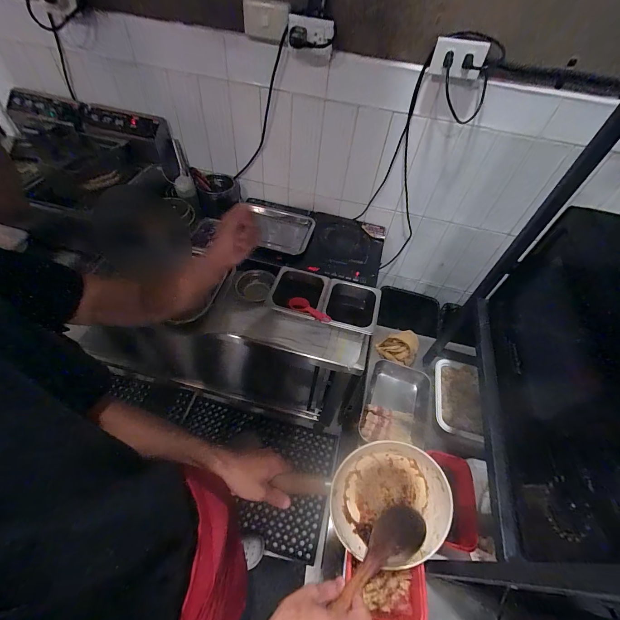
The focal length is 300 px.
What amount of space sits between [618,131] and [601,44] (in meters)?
0.537

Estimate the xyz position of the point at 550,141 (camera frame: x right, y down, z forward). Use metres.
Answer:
(0.660, -0.463, 0.814)

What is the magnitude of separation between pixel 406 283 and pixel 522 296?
2.748ft

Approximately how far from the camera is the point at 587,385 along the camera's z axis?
0.487 metres

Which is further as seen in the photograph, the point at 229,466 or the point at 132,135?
the point at 132,135

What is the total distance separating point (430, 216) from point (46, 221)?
1289 mm

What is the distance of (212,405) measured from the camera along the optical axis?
1600mm

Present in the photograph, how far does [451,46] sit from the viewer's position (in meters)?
0.652

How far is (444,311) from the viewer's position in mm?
1355

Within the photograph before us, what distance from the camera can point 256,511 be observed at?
1317mm

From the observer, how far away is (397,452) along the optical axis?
1.795ft

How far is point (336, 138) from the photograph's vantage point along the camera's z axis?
0.970 m

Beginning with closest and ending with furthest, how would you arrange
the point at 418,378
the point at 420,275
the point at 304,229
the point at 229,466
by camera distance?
1. the point at 229,466
2. the point at 418,378
3. the point at 304,229
4. the point at 420,275

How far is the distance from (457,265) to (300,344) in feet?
2.586

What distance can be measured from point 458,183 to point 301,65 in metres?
0.613

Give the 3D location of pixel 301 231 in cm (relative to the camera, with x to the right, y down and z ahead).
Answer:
(-3.2, -28.5, 108.3)

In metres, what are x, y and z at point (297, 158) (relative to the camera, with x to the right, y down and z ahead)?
(-0.044, -0.531, 1.040)

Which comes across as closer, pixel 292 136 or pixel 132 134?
pixel 292 136

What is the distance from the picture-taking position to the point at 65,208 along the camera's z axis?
36.40 inches

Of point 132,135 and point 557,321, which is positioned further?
point 132,135

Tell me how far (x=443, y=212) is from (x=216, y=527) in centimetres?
113.4

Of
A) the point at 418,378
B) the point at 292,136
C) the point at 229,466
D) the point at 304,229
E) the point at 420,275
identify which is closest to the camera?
the point at 229,466

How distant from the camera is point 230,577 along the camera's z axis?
2.150ft
